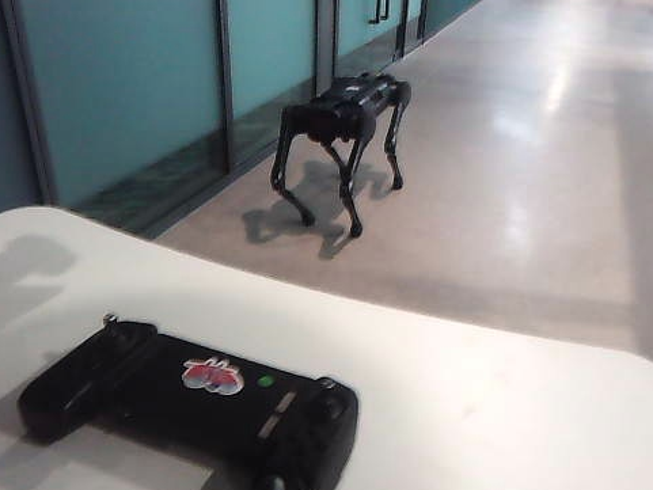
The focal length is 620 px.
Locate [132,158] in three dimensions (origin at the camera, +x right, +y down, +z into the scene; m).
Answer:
(-0.624, -0.280, 2.006)

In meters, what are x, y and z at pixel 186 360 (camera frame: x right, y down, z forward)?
(-0.105, 0.087, 0.468)

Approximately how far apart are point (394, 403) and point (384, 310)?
12.6 cm

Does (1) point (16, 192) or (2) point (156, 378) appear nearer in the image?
(2) point (156, 378)

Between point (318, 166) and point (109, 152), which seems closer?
point (109, 152)

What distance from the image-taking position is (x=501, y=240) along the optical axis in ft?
7.31

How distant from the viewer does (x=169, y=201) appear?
2.26 m

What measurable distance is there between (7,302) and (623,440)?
0.53 meters

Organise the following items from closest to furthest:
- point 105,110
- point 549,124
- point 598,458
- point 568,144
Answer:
1. point 598,458
2. point 105,110
3. point 568,144
4. point 549,124

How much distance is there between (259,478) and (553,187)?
2.53 metres

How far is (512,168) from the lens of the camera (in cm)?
286.0

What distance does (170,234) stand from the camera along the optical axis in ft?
7.21

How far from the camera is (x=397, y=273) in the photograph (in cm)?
200.2

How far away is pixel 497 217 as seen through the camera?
2400mm

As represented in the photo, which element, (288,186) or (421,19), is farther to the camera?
(421,19)

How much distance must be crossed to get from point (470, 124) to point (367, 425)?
3167mm

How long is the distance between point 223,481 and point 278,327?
16.9 centimetres

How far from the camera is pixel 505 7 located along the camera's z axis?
255.42 inches

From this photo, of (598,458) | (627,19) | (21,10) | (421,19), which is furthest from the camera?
(627,19)

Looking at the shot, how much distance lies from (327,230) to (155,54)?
0.83 metres

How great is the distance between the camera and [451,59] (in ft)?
15.81

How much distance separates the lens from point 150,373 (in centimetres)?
45.2

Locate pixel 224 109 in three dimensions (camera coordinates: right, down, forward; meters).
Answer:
(-0.403, -0.538, 2.458)
